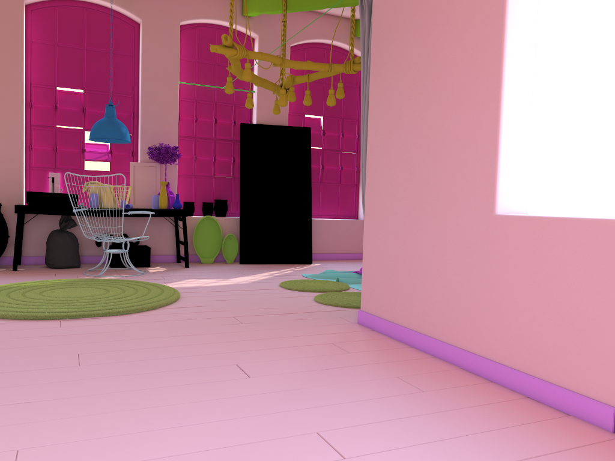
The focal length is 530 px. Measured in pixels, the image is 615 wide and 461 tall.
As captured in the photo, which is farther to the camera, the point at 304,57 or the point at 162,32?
the point at 304,57

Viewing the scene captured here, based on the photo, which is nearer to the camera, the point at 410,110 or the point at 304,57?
the point at 410,110

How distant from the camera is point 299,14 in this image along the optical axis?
8.68 meters

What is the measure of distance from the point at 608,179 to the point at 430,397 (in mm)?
1926

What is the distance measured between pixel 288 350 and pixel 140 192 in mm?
5065

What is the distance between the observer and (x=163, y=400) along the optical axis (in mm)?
2510

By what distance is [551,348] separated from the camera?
261 cm

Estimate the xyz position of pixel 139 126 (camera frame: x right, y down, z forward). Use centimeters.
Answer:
(-250, -164, 789)

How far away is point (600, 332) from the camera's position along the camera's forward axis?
237 centimetres

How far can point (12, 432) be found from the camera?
83.5 inches

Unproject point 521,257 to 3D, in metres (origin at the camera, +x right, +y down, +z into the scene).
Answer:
(1.12, 0.11, 2.79)

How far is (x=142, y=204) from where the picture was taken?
775 centimetres

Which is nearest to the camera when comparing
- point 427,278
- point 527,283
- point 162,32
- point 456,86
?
point 527,283

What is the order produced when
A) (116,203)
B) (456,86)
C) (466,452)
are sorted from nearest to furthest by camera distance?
(466,452), (456,86), (116,203)

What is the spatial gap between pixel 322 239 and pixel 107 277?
386 centimetres

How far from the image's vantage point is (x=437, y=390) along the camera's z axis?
109 inches

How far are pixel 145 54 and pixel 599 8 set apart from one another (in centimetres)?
620

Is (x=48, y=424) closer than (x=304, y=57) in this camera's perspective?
Yes

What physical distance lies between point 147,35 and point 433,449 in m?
7.33

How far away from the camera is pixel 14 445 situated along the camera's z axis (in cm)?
202

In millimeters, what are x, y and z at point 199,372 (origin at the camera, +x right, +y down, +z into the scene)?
(-596, 751, 2944)

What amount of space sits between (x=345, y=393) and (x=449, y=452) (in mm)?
718

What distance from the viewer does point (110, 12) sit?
7679 millimetres
